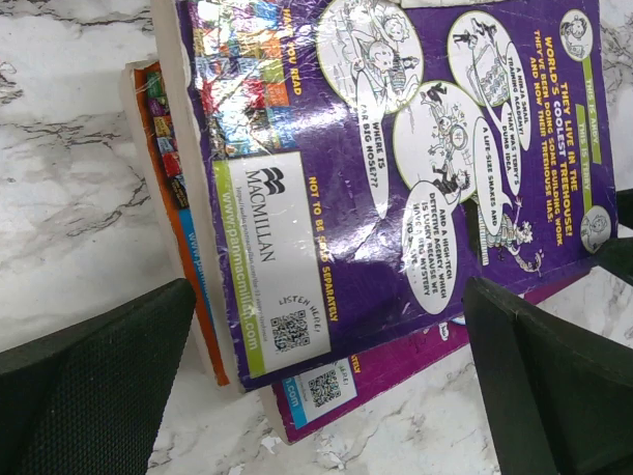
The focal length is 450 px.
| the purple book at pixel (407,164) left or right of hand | right |
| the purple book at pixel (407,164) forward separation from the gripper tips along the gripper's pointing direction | 0.042 metres |
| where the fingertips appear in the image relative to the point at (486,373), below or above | above |
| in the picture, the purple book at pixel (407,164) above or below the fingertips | above |
